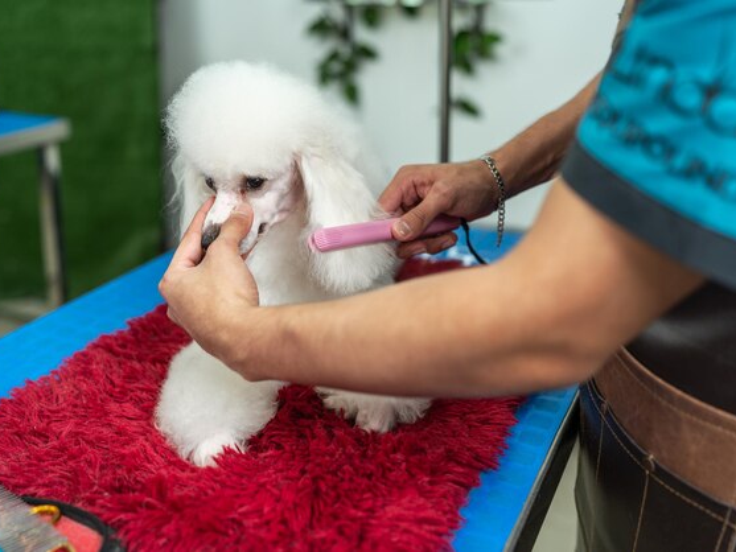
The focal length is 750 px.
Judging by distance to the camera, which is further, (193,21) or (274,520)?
(193,21)

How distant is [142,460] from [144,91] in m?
1.71

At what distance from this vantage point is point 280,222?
859 mm

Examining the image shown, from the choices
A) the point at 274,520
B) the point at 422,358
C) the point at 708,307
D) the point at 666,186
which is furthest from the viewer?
the point at 274,520

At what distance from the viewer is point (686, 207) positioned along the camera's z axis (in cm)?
35

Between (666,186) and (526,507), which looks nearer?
(666,186)

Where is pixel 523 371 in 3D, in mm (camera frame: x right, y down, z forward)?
(83, 51, 400)

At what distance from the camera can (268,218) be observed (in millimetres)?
830

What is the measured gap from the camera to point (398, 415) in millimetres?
774

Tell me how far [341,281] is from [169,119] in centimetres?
28

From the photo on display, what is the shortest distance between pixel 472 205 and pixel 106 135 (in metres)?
1.60

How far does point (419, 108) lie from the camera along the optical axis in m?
2.12

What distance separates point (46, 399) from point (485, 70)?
4.98 ft

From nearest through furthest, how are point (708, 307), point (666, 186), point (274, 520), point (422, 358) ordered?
point (666, 186)
point (422, 358)
point (708, 307)
point (274, 520)

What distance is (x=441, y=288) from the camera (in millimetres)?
420

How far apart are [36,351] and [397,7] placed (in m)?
1.44

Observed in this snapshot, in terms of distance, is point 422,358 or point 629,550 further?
point 629,550

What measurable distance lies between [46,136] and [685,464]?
1.49m

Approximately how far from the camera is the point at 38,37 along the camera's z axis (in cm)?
202

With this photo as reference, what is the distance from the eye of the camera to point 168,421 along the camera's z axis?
2.50 ft

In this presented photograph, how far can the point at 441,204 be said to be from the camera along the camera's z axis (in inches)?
33.1

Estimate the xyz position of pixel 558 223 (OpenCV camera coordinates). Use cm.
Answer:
(9, -3, 37)

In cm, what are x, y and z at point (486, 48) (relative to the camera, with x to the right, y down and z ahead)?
(31, -59, 195)
